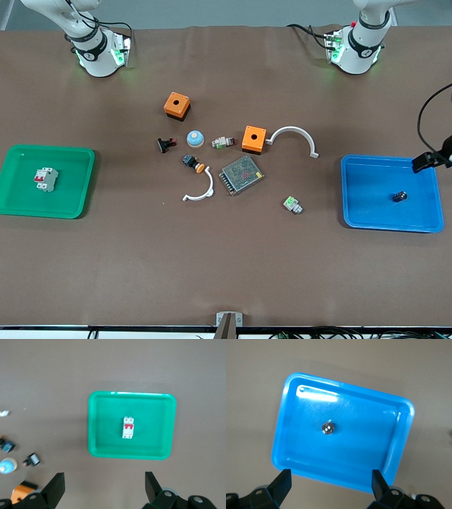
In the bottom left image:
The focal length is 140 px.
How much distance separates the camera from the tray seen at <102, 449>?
57.8cm

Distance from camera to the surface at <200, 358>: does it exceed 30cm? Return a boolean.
true

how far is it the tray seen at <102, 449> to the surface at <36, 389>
36.0cm

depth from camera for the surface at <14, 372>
53.7cm

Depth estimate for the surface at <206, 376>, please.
51.6cm

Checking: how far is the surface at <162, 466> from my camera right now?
58.5cm

